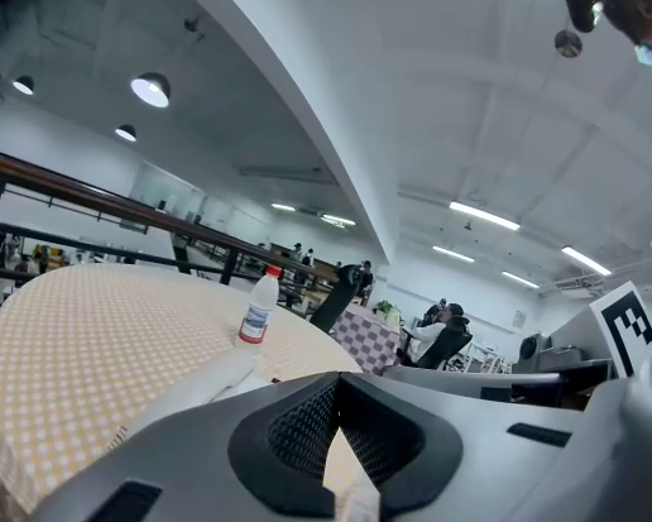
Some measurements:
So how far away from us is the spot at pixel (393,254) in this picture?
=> 6.04 m
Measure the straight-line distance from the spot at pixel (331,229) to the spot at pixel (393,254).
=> 2.27 m
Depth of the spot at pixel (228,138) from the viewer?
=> 4.45 m
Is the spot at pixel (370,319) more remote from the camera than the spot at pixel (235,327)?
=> yes
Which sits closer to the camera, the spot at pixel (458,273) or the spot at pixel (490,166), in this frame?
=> the spot at pixel (490,166)
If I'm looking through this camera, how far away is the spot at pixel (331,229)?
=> 6.55 m
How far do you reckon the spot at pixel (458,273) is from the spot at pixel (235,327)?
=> 6.44 m
